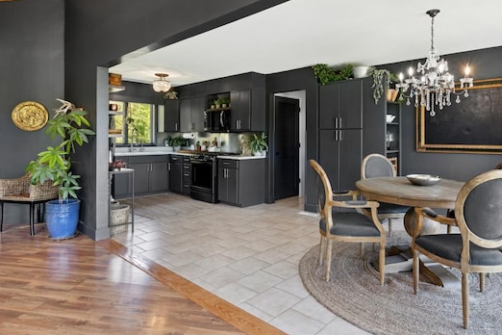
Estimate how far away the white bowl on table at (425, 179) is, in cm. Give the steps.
Opposite edges: (406, 178), (440, 179)
True span ~ 30.4 cm
Span in pixels = sqrt((440 - 406)**2 + (179 - 178)**2) = 34 px
Focal length ~ 340 px
Depth = focal length * true span / span in pixels = 340 * 30.4 / 34 = 304.0 cm
